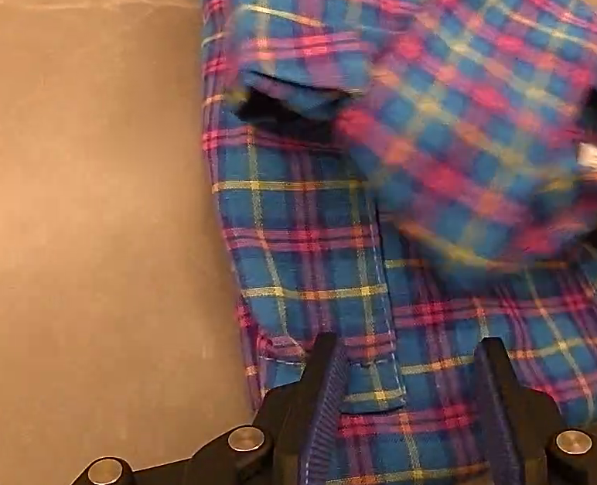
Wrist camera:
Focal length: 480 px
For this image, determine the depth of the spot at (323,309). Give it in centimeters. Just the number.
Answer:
12.7
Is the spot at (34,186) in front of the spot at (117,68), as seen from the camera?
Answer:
Yes
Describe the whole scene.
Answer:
Multicolored plaid fabric in blue, pink and yellow lies on a plain tan surface, with part of it blurred as if moving. Two black gripper fingers with ridged inner pads and round metal fasteners reach in from the bottom edge.
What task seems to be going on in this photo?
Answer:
Someone or something seems to be handling or folding a piece of clothing on a flat surface.
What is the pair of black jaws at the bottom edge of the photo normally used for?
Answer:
They are used for gripping and picking things up.
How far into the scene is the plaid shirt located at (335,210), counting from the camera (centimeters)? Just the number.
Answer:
13.7
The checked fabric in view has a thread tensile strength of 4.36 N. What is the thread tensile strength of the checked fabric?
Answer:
4.36 N
